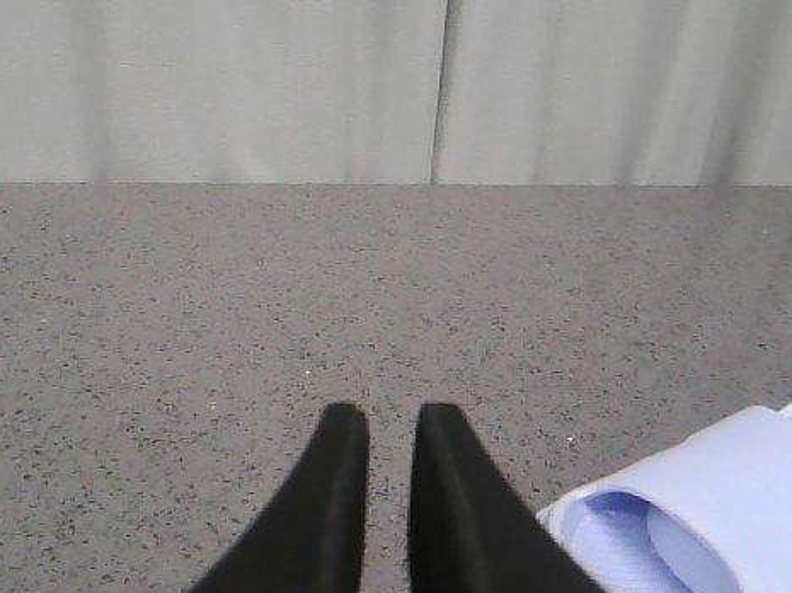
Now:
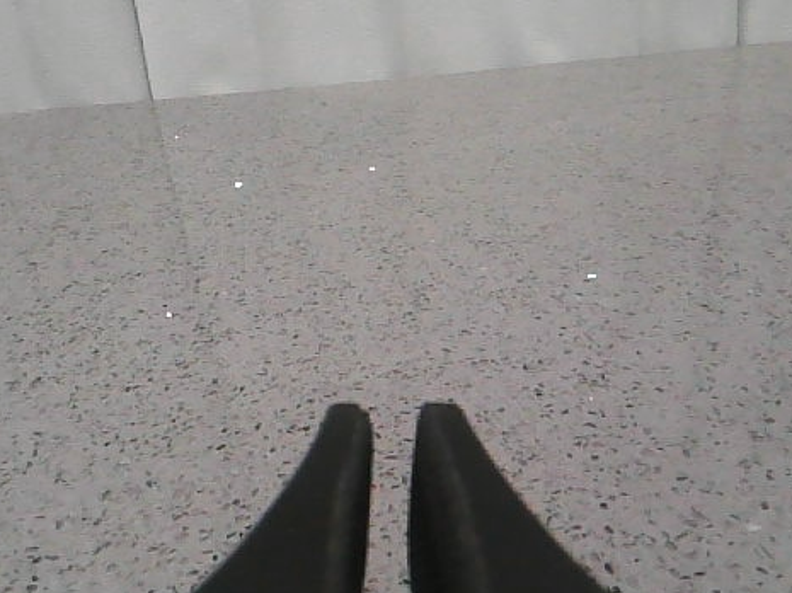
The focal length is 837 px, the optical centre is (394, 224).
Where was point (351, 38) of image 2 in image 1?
[47, 136]
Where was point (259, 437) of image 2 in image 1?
out of view
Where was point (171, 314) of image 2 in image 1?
out of view
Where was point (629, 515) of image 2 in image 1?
out of view
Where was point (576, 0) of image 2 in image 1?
[288, 126]
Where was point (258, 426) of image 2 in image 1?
out of view
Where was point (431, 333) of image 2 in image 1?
[68, 576]
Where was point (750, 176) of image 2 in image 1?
[415, 359]
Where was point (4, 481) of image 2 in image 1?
out of view
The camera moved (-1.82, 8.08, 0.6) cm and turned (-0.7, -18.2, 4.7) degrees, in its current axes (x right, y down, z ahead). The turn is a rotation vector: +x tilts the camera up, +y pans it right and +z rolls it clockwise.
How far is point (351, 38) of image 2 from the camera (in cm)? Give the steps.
Same point in image 1: (47, 136)
Lens distortion: small
With the camera's turn undone = (47, 136) rotated by (0.7, 18.2, -4.7) degrees = (324, 149)
Disparity in y = 149 − 38 = 111 px
Pixels from centre = 149 − 224 = -75 px
Depth = (focal length × move down − pixels from centre × move ahead) ÷ disparity = (837 × 8.08 − (-75) × 0.6) ÷ 111 = (6762.96 − (-45)) ÷ 111 = 6807.96 ÷ 111 = 61.3 cm
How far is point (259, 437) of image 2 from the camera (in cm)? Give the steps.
Same point in image 1: out of view, so can't triangulate
Depth by eye ≈ 25.5 cm
